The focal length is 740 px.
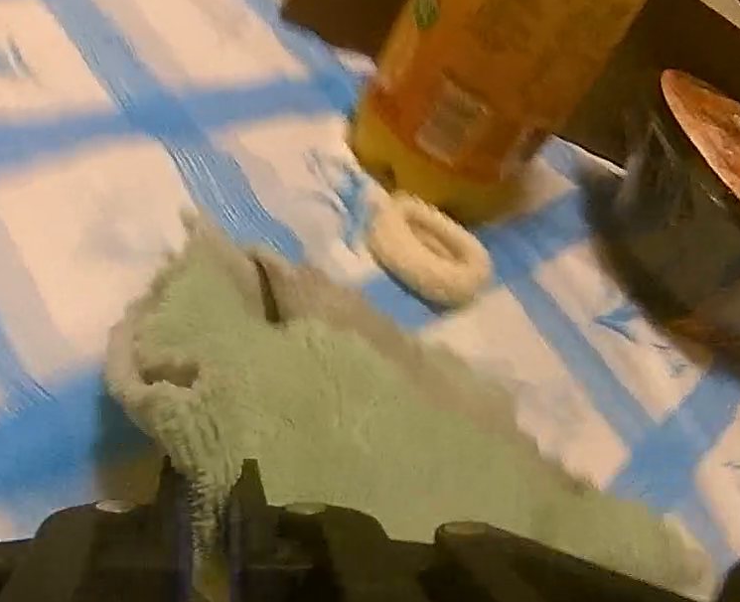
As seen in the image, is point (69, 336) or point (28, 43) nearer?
point (69, 336)

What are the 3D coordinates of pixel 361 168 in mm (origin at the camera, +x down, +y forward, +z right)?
(-59, 327, -3)

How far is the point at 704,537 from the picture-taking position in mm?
287

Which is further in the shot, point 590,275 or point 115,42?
point 590,275

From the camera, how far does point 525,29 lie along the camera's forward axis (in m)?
0.264

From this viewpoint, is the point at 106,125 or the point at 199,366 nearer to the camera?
the point at 199,366

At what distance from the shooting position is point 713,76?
0.390 metres

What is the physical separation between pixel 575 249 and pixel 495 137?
0.296 feet

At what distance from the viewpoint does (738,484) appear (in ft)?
1.047

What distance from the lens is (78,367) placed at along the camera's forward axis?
20.4 cm

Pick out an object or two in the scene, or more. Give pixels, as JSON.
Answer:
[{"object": "fuzzy green cloth", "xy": [335, 400]}]

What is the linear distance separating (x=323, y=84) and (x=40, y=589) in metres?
0.312

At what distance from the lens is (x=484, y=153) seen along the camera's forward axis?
0.308m

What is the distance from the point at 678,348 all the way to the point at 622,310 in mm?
40

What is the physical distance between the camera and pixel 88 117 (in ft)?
0.869

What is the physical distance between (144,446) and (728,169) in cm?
27.0

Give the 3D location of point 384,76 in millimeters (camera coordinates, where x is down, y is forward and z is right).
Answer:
(-98, 316, 9)

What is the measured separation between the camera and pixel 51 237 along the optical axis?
8.84 inches
